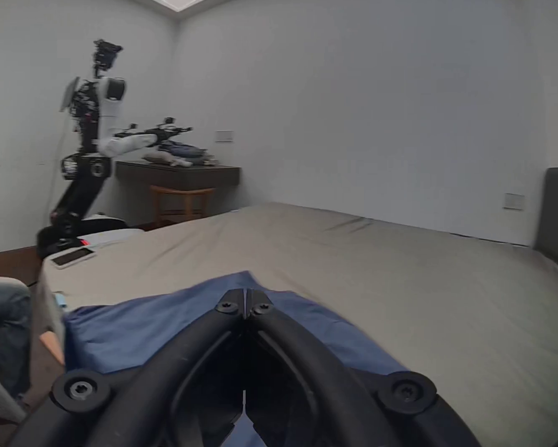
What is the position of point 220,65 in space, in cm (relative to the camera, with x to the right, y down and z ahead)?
(-46.1, -132.5, 164.9)

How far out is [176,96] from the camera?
75.31 inches

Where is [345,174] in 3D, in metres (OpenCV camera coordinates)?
(0.432, -0.306, 1.482)

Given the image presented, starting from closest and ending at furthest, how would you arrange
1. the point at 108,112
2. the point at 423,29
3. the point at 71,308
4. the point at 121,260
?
the point at 71,308 < the point at 121,260 < the point at 108,112 < the point at 423,29

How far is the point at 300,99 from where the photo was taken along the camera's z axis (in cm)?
147.7

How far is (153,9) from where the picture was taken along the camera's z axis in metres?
1.418

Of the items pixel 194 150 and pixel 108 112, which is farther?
pixel 194 150

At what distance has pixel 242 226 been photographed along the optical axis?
1.115m

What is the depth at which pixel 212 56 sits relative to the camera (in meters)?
1.657

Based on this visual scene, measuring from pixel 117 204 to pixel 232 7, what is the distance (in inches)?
82.31

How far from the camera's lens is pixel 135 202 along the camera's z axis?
193.2 cm

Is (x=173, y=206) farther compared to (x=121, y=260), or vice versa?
(x=173, y=206)

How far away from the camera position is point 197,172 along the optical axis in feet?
4.602

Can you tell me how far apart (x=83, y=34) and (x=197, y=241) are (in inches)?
75.90

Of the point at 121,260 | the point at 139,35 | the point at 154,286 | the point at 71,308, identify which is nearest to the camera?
the point at 71,308

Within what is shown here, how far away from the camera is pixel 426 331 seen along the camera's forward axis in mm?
453

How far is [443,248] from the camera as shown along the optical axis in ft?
3.271

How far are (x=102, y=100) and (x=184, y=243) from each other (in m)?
0.854

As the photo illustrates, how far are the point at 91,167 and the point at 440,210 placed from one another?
207.4 cm

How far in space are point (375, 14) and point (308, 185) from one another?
1.314 metres

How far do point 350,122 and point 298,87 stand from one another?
1.453ft

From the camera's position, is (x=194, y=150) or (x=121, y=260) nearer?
(x=121, y=260)

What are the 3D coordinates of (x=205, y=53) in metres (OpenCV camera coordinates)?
(-0.627, -1.518, 1.682)
